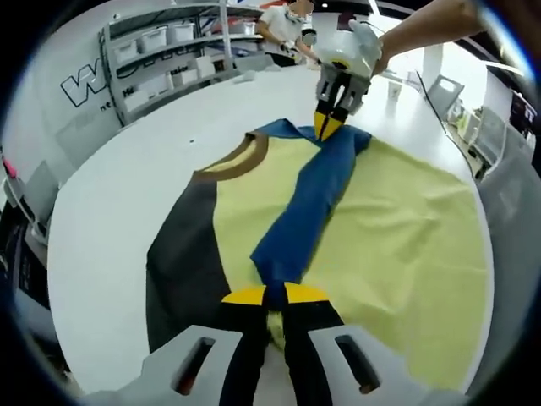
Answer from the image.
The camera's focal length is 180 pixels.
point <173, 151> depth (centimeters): 30.4
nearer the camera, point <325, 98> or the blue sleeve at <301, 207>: blue sleeve at <301, 207>
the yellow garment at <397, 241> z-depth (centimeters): 14.8
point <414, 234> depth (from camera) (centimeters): 14.9
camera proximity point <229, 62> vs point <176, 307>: point <176, 307>
